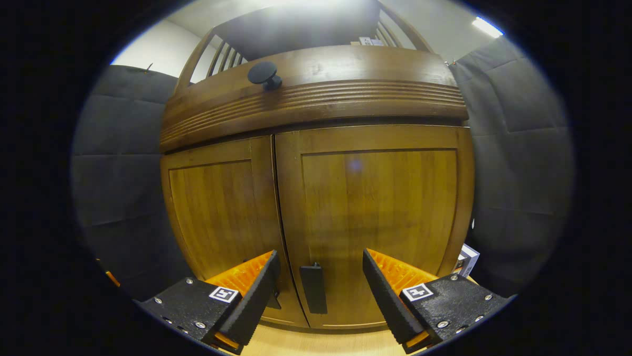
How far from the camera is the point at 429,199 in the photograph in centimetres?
18.2

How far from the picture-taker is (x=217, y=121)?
21.1 cm

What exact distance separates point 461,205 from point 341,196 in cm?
17.9

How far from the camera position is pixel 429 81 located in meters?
0.15

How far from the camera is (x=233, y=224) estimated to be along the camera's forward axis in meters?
0.23

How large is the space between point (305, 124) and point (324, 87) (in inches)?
2.34

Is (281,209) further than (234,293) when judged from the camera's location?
Yes

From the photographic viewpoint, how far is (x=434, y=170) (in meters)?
0.18

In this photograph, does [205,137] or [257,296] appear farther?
[205,137]

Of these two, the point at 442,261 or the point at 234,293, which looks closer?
the point at 234,293

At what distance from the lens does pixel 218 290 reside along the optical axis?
6.3 cm

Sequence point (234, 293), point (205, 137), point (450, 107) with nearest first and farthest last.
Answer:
point (234, 293) < point (450, 107) < point (205, 137)

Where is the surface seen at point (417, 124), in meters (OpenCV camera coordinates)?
(0.124, -0.075, 0.171)

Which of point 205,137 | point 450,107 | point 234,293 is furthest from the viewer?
point 205,137

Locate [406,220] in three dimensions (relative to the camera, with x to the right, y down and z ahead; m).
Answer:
(0.117, 0.063, 0.191)

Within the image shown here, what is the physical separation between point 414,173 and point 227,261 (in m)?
0.34

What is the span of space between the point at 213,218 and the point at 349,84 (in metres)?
0.30

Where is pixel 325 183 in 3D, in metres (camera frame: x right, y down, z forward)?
(0.011, 0.008, 0.201)

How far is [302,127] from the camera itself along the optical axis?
19.6 centimetres

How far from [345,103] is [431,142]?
0.393ft

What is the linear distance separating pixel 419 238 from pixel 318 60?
0.32 metres

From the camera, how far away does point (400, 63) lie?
0.531ft

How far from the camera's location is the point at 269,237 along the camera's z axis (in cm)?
22.3
